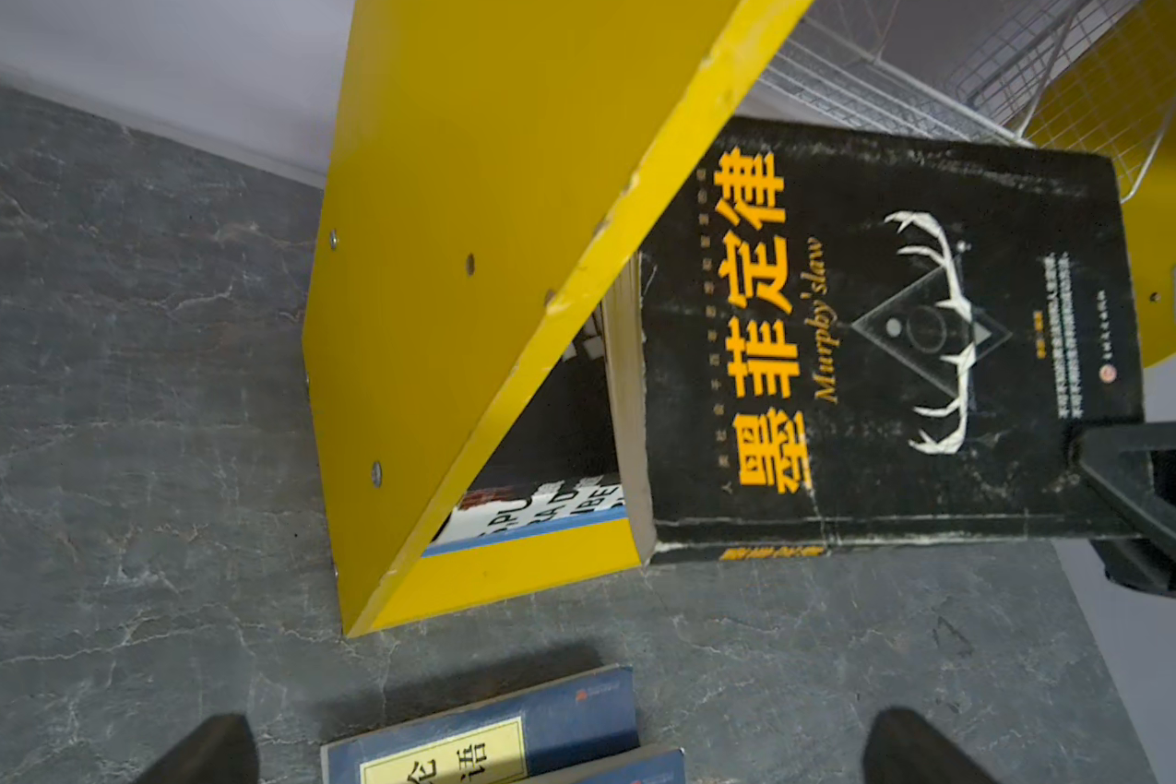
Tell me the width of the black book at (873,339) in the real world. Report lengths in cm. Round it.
14 centimeters
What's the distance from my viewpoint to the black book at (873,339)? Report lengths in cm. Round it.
22 centimeters
